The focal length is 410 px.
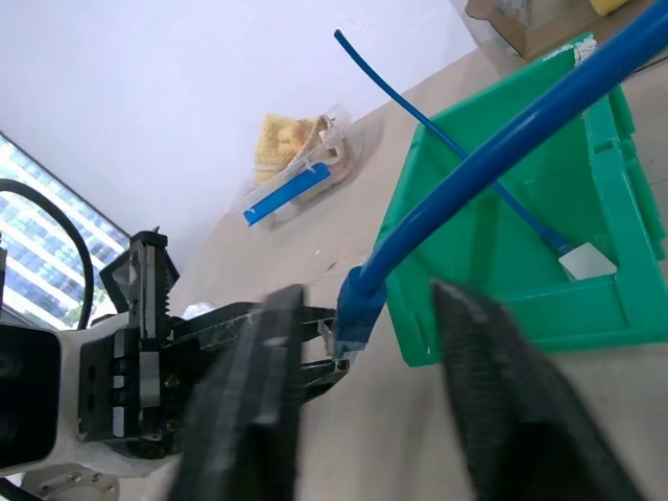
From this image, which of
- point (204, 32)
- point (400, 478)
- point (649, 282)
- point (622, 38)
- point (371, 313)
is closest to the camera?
point (622, 38)

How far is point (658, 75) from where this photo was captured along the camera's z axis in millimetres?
283

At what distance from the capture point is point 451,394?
84 millimetres

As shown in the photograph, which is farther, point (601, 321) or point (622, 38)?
point (601, 321)

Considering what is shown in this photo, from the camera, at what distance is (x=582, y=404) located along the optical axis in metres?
0.063

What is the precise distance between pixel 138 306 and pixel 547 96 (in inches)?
5.93

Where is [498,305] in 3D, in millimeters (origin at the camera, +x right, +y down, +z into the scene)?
(33, 11, 79)

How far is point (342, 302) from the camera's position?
0.100 meters

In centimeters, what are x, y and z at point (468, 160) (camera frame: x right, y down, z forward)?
(2.4, -1.5, 6.9)

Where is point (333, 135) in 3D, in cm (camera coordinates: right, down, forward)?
(0.6, -13.7, 48.9)

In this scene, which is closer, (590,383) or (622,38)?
(622,38)

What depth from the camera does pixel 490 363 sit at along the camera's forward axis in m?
0.070

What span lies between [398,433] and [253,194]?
40.8 cm

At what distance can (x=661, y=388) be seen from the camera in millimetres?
154

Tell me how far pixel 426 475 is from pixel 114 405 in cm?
14.1

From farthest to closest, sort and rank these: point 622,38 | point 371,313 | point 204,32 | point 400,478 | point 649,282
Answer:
point 204,32
point 400,478
point 649,282
point 371,313
point 622,38

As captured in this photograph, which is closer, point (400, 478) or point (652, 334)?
point (652, 334)

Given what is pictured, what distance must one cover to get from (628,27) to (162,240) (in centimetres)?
15.7

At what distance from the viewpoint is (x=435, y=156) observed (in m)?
0.261

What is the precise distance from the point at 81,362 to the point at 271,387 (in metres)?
0.136

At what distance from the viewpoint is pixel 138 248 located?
0.531 ft

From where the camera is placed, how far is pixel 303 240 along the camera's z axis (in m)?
0.487
